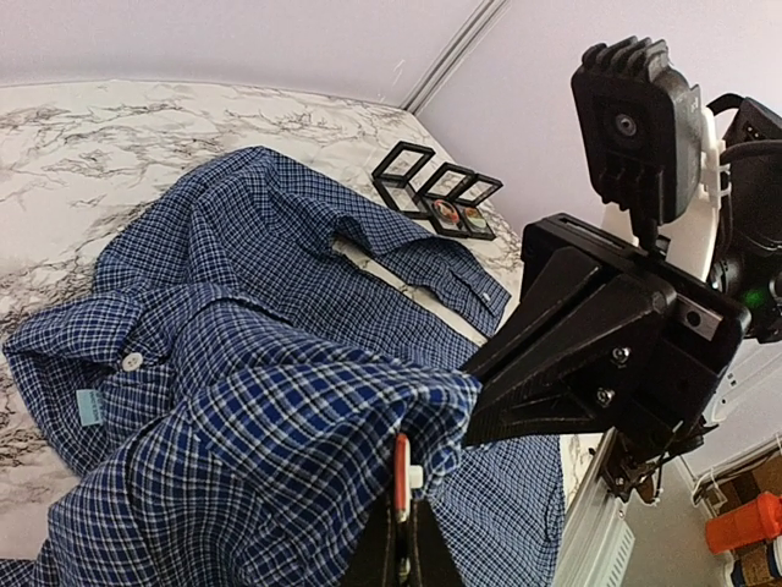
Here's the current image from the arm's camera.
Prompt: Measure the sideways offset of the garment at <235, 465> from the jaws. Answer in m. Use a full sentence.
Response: Measured left/right from the fingertips, the garment at <235, 465> sits 0.048 m left.

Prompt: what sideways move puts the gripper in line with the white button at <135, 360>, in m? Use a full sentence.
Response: The off-center distance of the white button at <135, 360> from the gripper centerline is 0.139 m left.

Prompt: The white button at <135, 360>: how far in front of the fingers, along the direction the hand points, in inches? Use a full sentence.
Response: Along the gripper's pointing direction, the white button at <135, 360> lies ahead of the fingertips by 3.6 in.

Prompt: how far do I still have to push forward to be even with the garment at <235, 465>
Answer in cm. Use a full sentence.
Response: Counting only the direction the gripper points, the garment at <235, 465> is ahead of the jaw tips by 1.4 cm.

